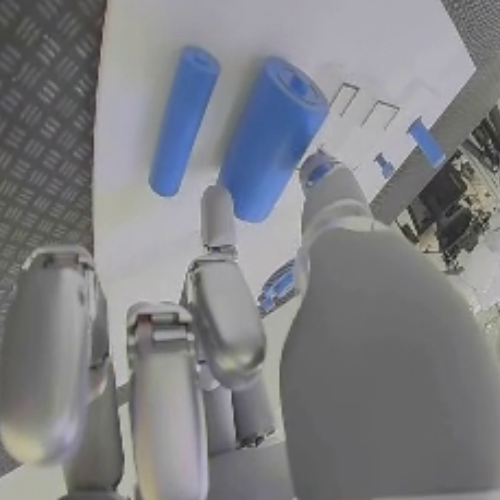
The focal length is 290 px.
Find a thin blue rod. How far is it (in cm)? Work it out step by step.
Pixel: (182, 118)
Opposite edges: (160, 195), (203, 51)
Apparent span = √((203 - 160)² + (195 - 51)²) = 150 px
Real span ≈ 5.0 cm
Depth = focal length · real span / apparent span = 290 · 5.0 / 150 = 9.7 cm
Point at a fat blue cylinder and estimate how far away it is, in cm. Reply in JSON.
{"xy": [271, 138], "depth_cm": 11.9}
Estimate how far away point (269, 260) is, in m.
0.324
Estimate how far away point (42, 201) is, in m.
0.096
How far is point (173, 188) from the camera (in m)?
0.118
